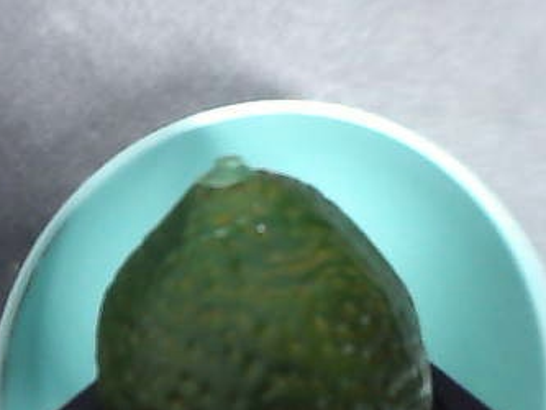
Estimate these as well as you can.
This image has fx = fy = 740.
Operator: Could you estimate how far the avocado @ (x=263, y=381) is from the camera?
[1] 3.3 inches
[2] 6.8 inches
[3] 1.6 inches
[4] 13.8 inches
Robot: 1
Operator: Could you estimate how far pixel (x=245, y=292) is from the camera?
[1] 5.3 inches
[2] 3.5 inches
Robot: 2
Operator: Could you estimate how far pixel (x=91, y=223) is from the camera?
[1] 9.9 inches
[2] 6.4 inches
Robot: 2
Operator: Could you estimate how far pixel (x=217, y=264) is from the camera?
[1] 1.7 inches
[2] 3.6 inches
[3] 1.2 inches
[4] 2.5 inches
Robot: 2
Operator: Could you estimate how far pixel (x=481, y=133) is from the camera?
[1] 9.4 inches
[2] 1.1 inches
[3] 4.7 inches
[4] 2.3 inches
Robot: 1
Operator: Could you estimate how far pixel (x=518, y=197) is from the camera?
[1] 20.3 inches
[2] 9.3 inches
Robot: 2
